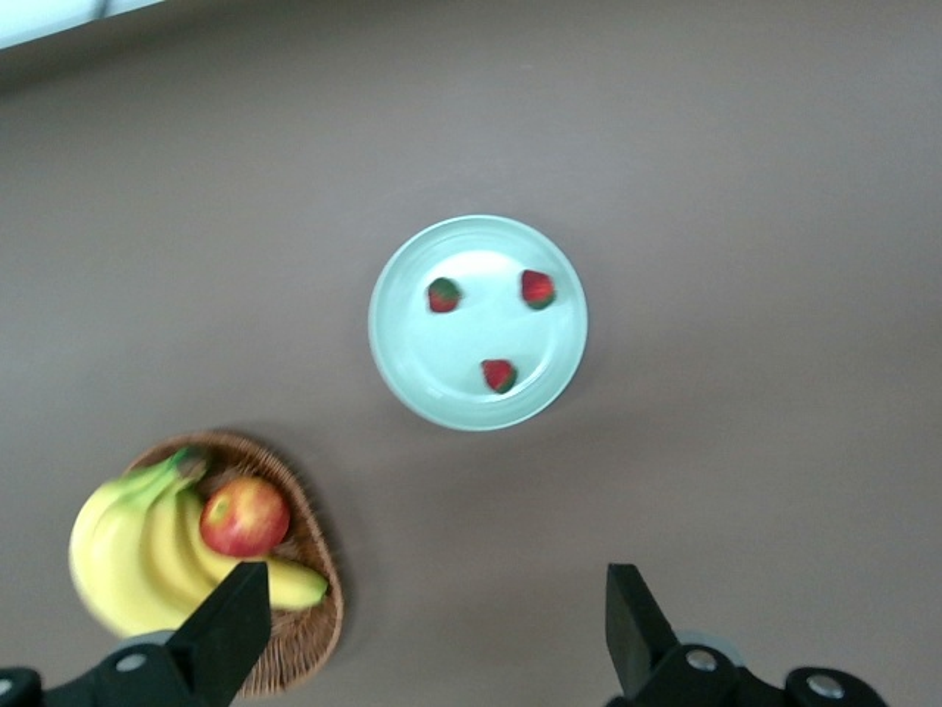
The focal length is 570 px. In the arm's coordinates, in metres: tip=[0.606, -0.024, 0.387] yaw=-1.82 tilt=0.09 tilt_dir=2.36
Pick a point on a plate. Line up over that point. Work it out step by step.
Plate: pixel (427, 368)
Going straight down, the gripper lands at: (483, 359)
Offset right in the picture: about -0.053 m
Offset up in the picture: about -0.008 m
Picture right, in the arm's axes = (cos(yaw), sin(yaw)) = (cos(-1.82), sin(-1.82)) = (-0.247, -0.969)
Picture up, in the arm's axes = (-sin(yaw), cos(yaw)) = (0.969, -0.247)
Move = offset right * picture right + offset up * picture up = -0.053 * (-0.247, -0.969) + (-0.008) * (0.969, -0.247) = (0.005, 0.053) m
Target = tip + move = (0.606, -0.024) + (0.005, 0.053) = (0.611, 0.029) m
Length of the move = sqrt(0.005^2 + 0.053^2) = 0.053 m
Lined up before the move (within 0.02 m)? 0.053 >= 0.02, so no
